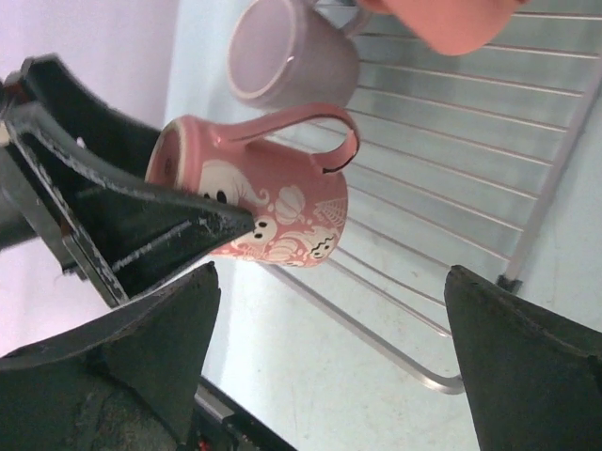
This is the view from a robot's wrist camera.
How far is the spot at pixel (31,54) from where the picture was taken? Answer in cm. 66.9 cm.
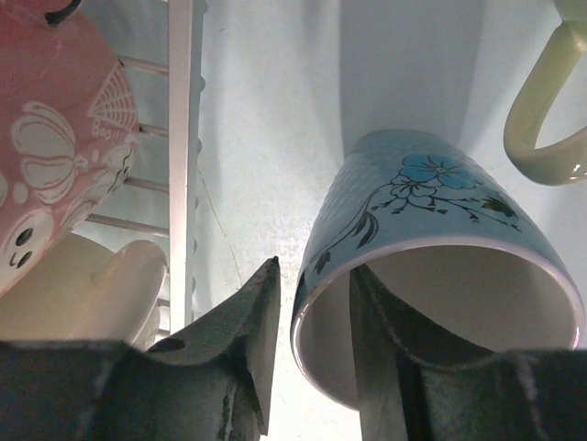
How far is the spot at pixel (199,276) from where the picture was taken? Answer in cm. 25.2 cm.
